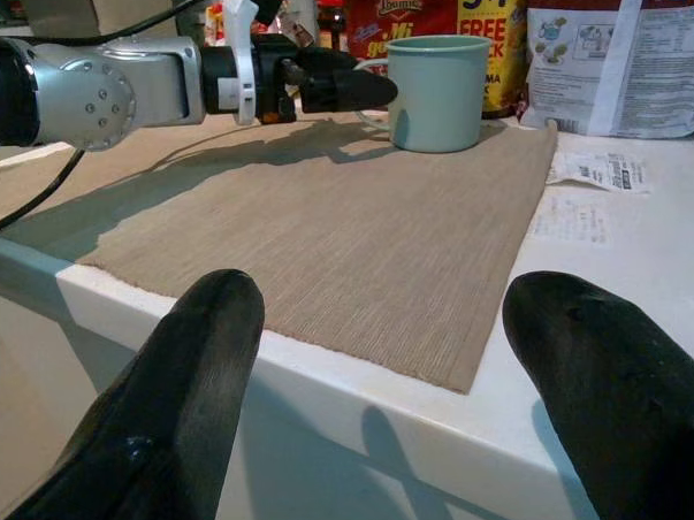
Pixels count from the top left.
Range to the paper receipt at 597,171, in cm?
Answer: approx. 32 centimetres
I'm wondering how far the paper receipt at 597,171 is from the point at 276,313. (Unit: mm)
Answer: approx. 251 millimetres
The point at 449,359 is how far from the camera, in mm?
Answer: approx. 181 millimetres
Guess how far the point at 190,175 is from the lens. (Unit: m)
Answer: approx. 0.37 metres
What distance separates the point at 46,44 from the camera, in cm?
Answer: approx. 26 centimetres
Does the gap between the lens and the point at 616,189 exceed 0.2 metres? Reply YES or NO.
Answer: YES
